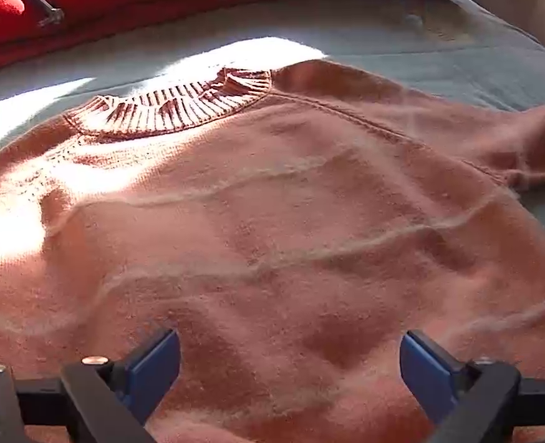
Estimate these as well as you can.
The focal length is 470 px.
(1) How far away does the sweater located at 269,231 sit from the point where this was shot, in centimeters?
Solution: ~30.3 cm
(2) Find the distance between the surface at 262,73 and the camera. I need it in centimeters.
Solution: ~45.8 cm
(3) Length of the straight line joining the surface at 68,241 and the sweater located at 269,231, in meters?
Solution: ~0.136 m
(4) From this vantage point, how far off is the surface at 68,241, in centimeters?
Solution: ~29.2 cm
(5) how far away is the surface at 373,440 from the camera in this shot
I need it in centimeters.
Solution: ~20.2 cm
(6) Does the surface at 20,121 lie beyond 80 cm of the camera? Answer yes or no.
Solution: no
